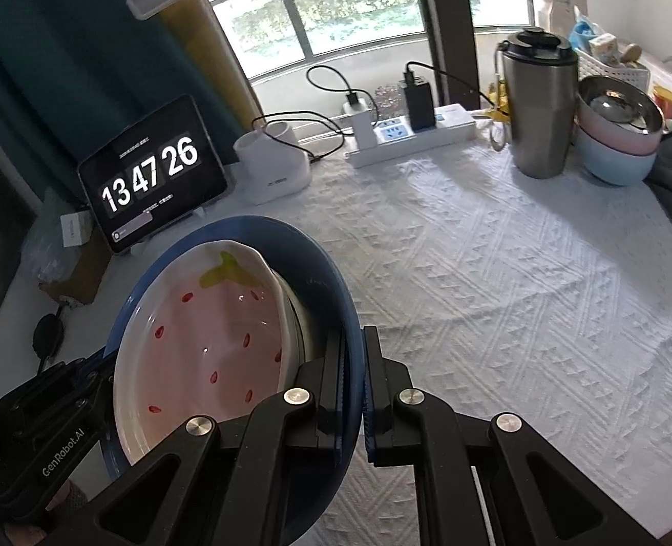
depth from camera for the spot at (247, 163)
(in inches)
16.7 inches.
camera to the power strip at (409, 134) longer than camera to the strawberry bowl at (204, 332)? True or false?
True.
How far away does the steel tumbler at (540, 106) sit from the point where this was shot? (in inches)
9.3 inches.
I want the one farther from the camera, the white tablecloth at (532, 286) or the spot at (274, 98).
The spot at (274, 98).
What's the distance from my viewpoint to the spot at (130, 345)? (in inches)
5.9 inches.
